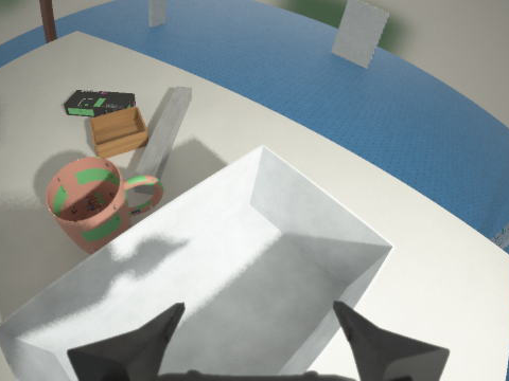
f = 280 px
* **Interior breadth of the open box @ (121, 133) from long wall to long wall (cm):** 6.7
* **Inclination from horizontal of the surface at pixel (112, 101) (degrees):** 0
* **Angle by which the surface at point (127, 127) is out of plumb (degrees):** 89
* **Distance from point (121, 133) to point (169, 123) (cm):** 8.0
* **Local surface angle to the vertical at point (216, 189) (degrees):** 0
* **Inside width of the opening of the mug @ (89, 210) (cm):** 7.8
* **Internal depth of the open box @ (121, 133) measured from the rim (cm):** 2.3
